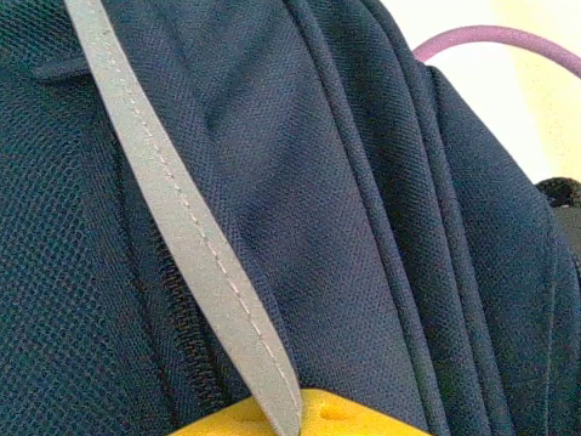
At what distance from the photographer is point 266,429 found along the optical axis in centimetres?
7.3

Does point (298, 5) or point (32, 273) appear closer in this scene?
point (32, 273)

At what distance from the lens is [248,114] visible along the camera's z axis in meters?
0.104

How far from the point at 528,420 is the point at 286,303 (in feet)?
0.202

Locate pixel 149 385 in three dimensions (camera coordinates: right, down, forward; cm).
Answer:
(-2.7, 3.2, 9.0)

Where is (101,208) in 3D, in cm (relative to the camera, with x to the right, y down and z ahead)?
(-3.8, -0.2, 9.6)

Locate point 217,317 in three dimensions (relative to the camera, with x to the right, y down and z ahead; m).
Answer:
(-0.011, 0.015, 0.074)

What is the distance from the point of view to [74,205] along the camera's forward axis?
0.099m

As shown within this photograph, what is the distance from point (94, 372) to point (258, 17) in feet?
0.284

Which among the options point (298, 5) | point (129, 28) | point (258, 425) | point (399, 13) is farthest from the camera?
point (399, 13)

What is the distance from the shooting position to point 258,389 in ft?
0.235

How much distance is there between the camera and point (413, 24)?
56.8 centimetres

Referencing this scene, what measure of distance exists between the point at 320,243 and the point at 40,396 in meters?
0.064

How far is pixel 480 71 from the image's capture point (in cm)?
61.0

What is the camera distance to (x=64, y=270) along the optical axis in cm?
9.6

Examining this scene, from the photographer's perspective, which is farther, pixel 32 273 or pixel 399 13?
pixel 399 13

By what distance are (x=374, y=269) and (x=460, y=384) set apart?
31mm

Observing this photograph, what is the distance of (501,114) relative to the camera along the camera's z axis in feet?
2.011

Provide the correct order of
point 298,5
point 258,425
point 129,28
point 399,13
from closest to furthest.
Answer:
point 258,425 < point 129,28 < point 298,5 < point 399,13

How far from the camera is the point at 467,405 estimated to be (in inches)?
4.00

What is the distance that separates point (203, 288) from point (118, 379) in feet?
0.107

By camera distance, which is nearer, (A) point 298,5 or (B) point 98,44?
(B) point 98,44

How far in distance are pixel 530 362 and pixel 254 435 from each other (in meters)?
0.070
